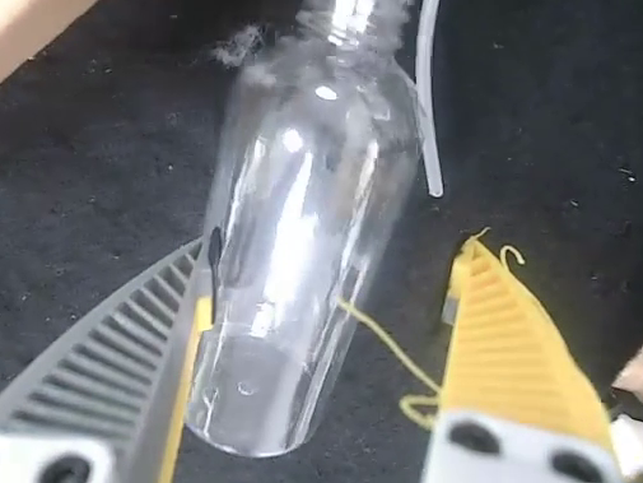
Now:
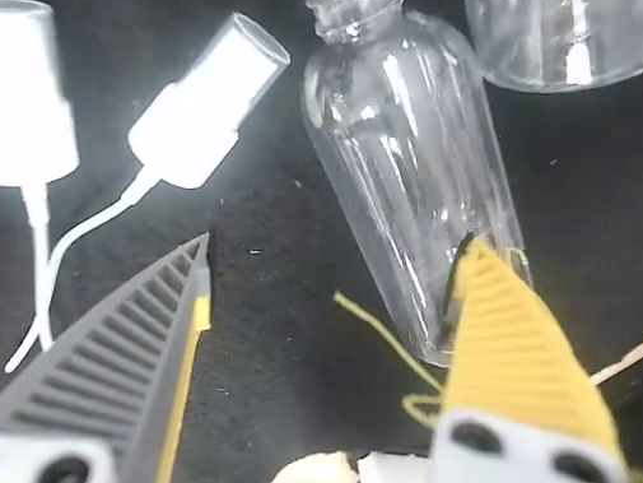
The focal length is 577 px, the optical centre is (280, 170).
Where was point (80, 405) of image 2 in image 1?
on the gripper
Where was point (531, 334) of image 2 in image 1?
on the gripper
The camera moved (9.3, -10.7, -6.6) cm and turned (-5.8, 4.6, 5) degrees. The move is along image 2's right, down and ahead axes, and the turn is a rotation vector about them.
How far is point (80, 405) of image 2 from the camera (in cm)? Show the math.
In image 1: it moves with the camera, so can't triangulate
Depth by eye ≈ 8.4 cm
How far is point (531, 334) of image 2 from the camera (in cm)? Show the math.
In image 1: it moves with the camera, so can't triangulate
Depth by eye ≈ 9.8 cm
